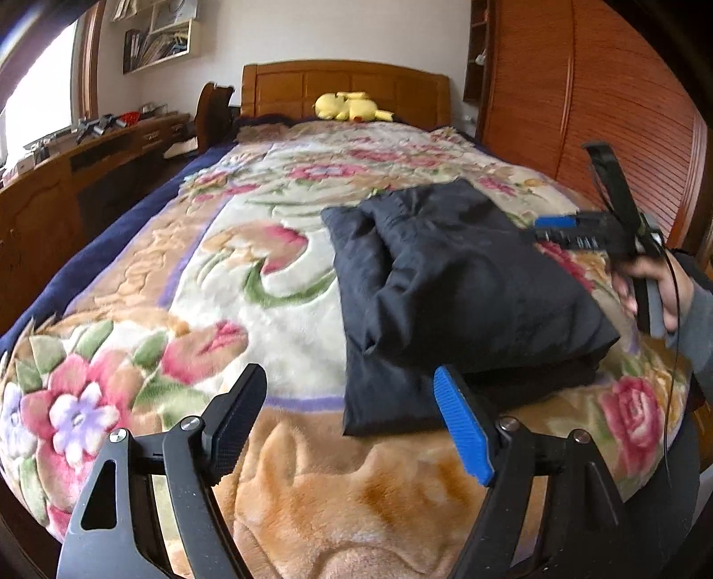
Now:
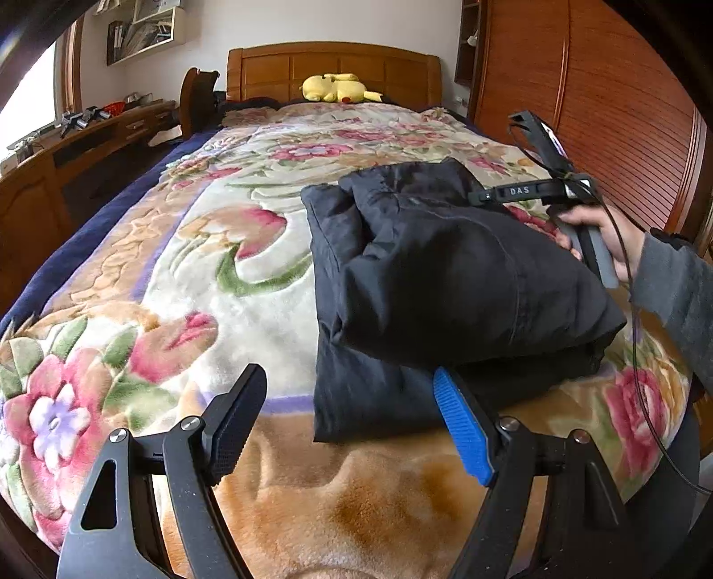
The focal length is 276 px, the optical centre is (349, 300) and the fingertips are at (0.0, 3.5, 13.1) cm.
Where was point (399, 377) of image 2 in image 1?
[418, 379]
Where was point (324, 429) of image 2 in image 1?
[353, 424]
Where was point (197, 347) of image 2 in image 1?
[230, 353]
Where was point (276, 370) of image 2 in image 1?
[306, 374]
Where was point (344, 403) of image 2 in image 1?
[370, 403]
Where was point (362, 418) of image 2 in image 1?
[386, 415]
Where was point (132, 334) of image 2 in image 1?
[162, 338]
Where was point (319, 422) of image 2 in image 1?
[349, 418]
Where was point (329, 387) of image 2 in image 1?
[358, 389]
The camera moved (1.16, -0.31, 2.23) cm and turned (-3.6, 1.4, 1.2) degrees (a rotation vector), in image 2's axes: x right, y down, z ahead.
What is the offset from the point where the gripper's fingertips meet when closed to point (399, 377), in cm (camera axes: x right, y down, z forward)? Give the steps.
Match in image 1: (418, 379)
Lens distortion: small
Corrected for the turn = (418, 379) rotated by (3.6, -1.4, -1.2) degrees = (411, 359)
Parallax in y = 359 − 377 = -18 px
Pixels from centre = 359 − 300 = 59 px
Depth = (focal length × move down − pixels from centre × move ahead) / parallax = (276 × (-0.31) − 59 × 2.23) / (-18) = (-85.56 − 131.57) / (-18) = -217.13 / (-18) = 12.1 cm
Right of the camera ≈ 2.3 cm
Down from the camera ≈ 3.6 cm
Offset = (right, down, depth) − fingertips = (2.3, 3.6, 12.1) − (0.0, 3.5, 13.1) = (2.3, 0.1, -1.0) cm
Between the fingers? maybe
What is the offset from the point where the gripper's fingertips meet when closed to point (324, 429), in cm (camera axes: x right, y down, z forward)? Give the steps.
Match in image 1: (353, 424)
Lens distortion: small
Corrected for the turn = (353, 424) rotated by (3.6, -1.4, -1.2) degrees = (349, 404)
Parallax in x = 349 − 324 = 25 px
Pixels from centre = 349 − 349 = 0 px
Depth = (focal length × move right − pixels from centre × move ahead) / parallax = (276 × 1.16 − 0 × 2.23) / 25 = (320.16 − 0) / 25 = 320.16 / 25 = 12.8 cm
Right of the camera ≈ -1.3 cm
Down from the camera ≈ 6.5 cm
Offset = (right, down, depth) − fingertips = (-1.3, 6.5, 12.8) − (0.0, 3.5, 13.1) = (-1.3, 3.0, -0.3) cm
Between the fingers? no
